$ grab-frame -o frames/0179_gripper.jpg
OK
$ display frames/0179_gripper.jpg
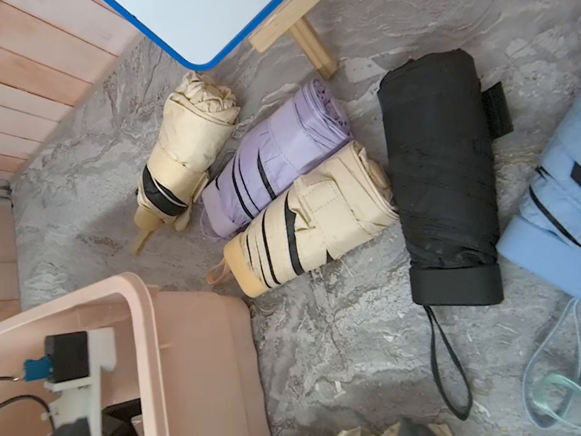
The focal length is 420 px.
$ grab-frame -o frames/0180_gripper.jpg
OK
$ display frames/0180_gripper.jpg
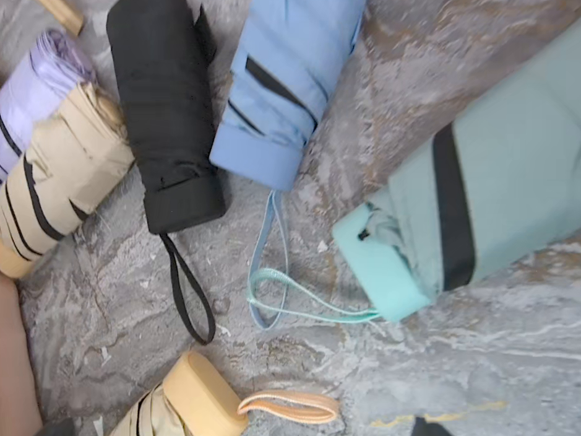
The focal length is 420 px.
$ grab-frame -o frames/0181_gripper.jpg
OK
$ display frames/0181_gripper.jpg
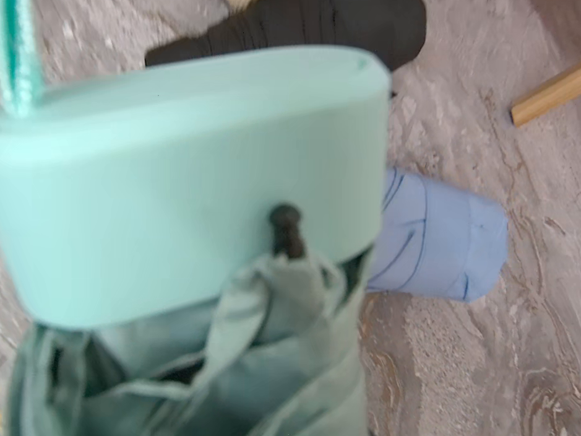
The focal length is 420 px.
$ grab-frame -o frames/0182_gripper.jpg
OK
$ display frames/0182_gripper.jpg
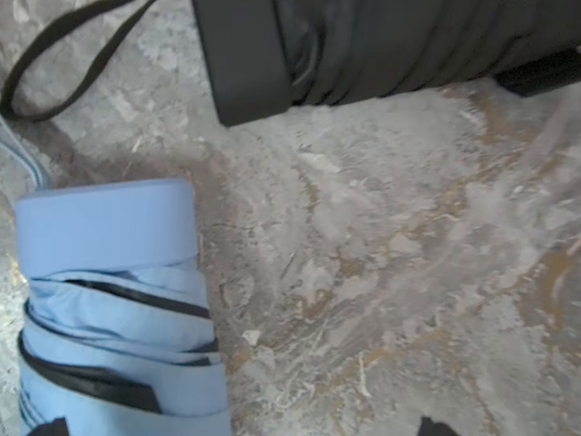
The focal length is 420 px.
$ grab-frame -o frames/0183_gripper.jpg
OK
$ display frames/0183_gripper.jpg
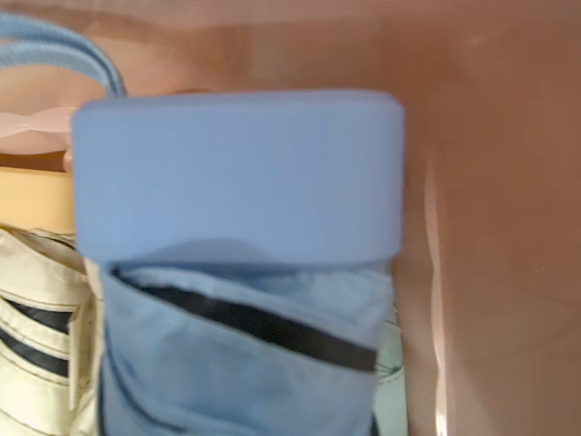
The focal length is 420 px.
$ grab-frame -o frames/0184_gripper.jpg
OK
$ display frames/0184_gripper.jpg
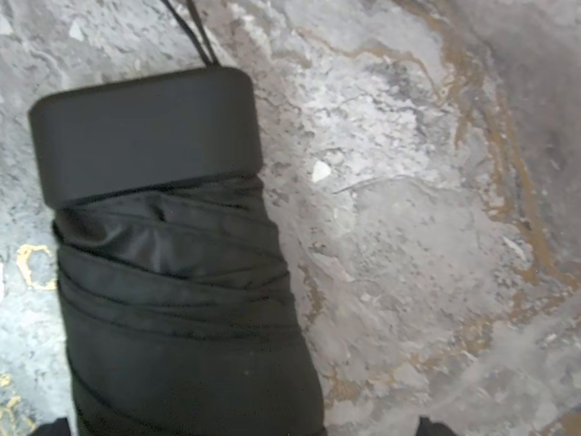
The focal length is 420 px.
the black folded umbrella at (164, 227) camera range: 91 millimeters
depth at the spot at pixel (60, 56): 106 millimeters
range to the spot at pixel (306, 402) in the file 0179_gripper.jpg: 362 millimeters
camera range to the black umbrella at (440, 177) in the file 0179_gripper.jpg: 278 millimeters
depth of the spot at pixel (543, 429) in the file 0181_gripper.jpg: 317 millimeters
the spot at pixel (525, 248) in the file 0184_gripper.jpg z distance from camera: 140 millimeters
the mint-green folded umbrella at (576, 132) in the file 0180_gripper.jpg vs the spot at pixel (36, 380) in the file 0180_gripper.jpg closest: the mint-green folded umbrella at (576, 132) in the file 0180_gripper.jpg
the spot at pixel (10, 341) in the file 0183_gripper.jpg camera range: 152 millimeters
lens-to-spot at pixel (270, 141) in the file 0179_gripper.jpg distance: 347 millimeters
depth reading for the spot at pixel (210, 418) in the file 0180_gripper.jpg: 228 millimeters
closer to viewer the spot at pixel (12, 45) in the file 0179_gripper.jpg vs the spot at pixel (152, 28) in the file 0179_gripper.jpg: the spot at pixel (152, 28) in the file 0179_gripper.jpg
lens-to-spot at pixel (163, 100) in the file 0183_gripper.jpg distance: 60 millimeters
